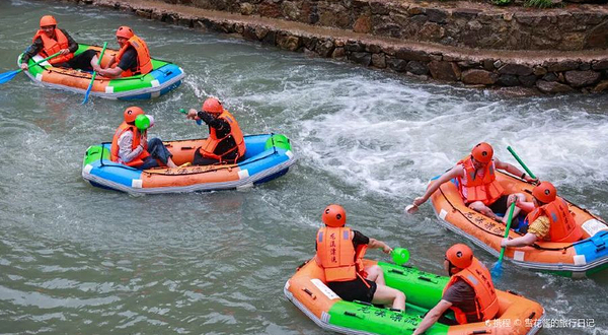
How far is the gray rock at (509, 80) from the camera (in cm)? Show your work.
Edge pixels: (497, 81), (519, 82)
True size ≈ 39.0 cm
Size in the image = √((519 − 497)² + (82 − 81)²) = 22 px
Focal length ≈ 780 px
Depth = focal length × true size / size in the image = 780 × 39.0 / 22 = 1382.7 cm
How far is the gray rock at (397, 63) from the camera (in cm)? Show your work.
Edge pixels: (386, 62), (406, 66)
True size ≈ 36.8 cm
Size in the image = √((406 − 386)² + (66 − 62)²) = 20 px
Depth = focal length × true size / size in the image = 780 × 36.8 / 20 = 1435.2 cm
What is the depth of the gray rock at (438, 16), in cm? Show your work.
Edge pixels: (425, 12), (447, 17)
True size ≈ 40.7 cm
Size in the image = √((447 − 425)² + (17 − 12)²) = 23 px
Depth = focal length × true size / size in the image = 780 × 40.7 / 23 = 1380.3 cm
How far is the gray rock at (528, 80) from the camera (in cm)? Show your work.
Edge pixels: (518, 80), (537, 78)
True size ≈ 31.0 cm
Size in the image = √((537 − 518)² + (80 − 78)²) = 19 px
Depth = focal length × true size / size in the image = 780 × 31.0 / 19 = 1272.6 cm
